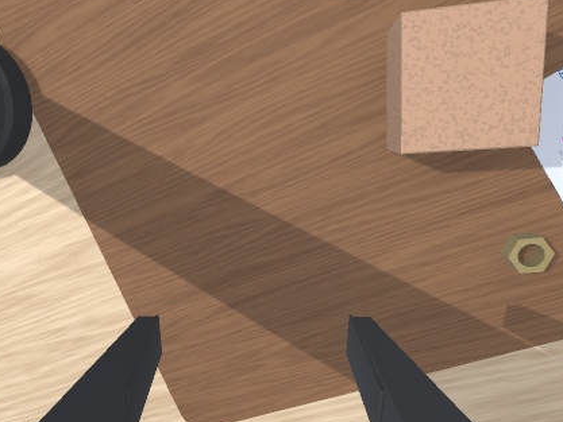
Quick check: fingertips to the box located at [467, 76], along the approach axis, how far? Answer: About 83 mm.
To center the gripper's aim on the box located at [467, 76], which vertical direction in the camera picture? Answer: That's a move up.
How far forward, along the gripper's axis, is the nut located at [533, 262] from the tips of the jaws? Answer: Around 100 mm forward.
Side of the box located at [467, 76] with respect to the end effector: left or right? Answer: right
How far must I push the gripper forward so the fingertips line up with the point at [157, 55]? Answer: 152 mm or so.
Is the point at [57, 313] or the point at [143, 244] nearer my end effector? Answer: the point at [143, 244]
